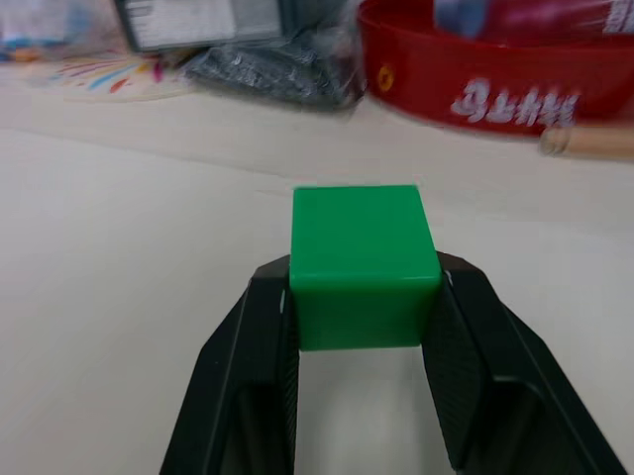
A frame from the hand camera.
Distance from camera: which is greater, the point at (x=316, y=207) or the point at (x=303, y=83)? Tell me briefly.
Answer:
The point at (x=303, y=83), it's more distant.
What's the depth of the point at (x=348, y=83) in this frame (centimeters)? Tell me briefly.
Answer:
Maybe 27.1 centimeters.
How far is the point at (x=335, y=112) from the point at (x=356, y=94) (centimeters)? Tell me briefly.
Answer:
Estimated: 2.0 centimeters.
camera to the point at (x=254, y=298) distance pls
(in centimeters) Tell me briefly.
Answer:
The depth is 6.9 centimeters.
What's the distance from my viewpoint to the point at (x=356, y=94) (centimeters)? Tell me briefly.
Answer:
That's 28.5 centimeters.
Distance of the point at (x=335, y=112) from the lens (centimeters)? Tell me briefly.
Answer:
I'd say 29.2 centimeters.
